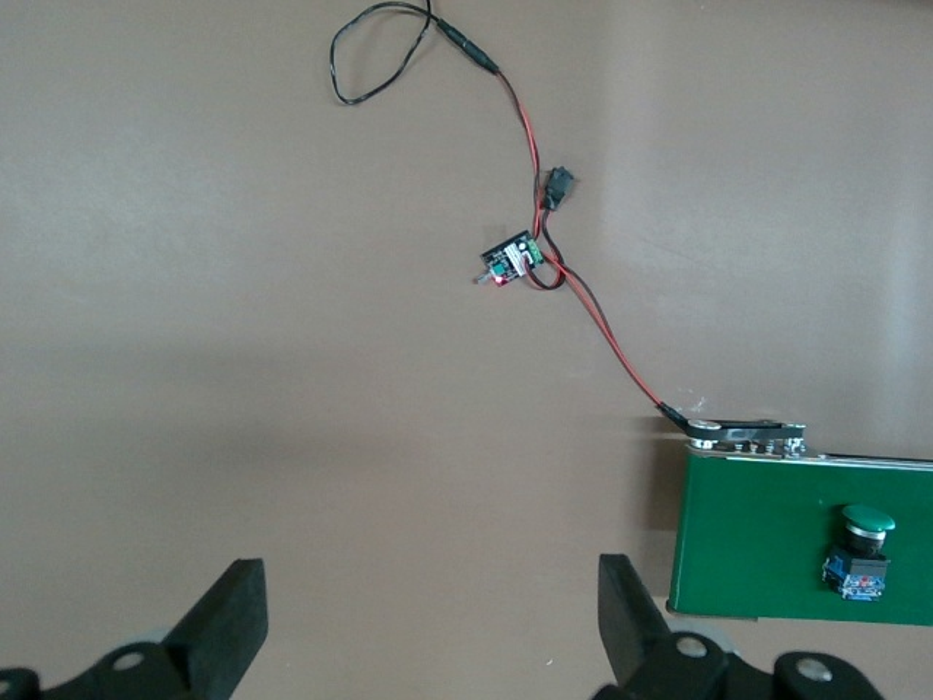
In this photo, the way the small circuit board near x=516, y=255 must go, left or right, to reach the green-capped button is right.
The small circuit board near x=516, y=255 is the target; the vertical direction the green-capped button needs to travel in the image is up.
